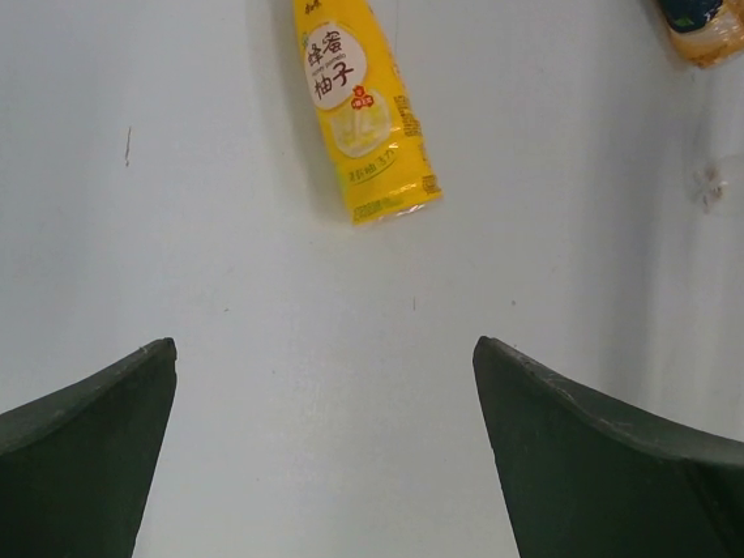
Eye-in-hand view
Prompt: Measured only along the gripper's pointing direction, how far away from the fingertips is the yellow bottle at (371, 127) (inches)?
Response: Approx. 8.2 inches

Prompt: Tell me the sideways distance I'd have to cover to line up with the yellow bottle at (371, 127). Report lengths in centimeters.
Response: Right 2.9 centimeters

